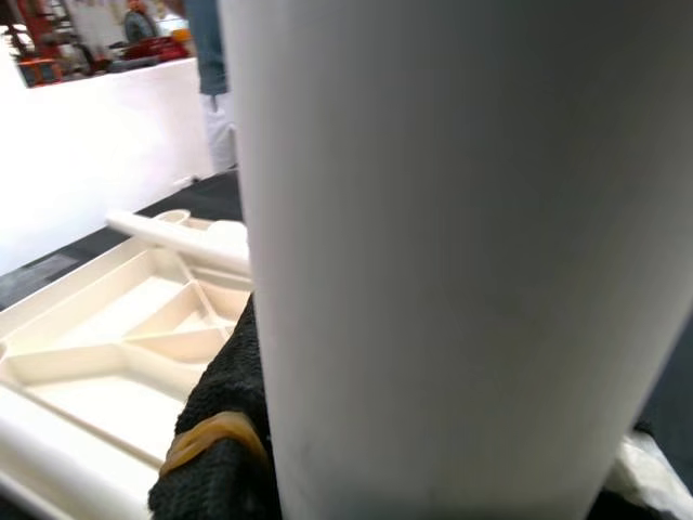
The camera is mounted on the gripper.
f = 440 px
- more remote of point (629, 311) and point (29, 304): Point (29, 304).
- point (263, 460) z distance from camera: 2.7 inches.
- less depth (point (131, 406) vs point (309, 414)): Point (309, 414).
- line length point (194, 316) to point (29, 304): 7.5 inches.
- point (194, 316) or point (588, 18) farther away: Point (194, 316).
- point-to-point distance point (309, 414)–point (131, 406): 13.4 inches.
- real distance point (629, 311) to point (588, 18): 1.3 inches.
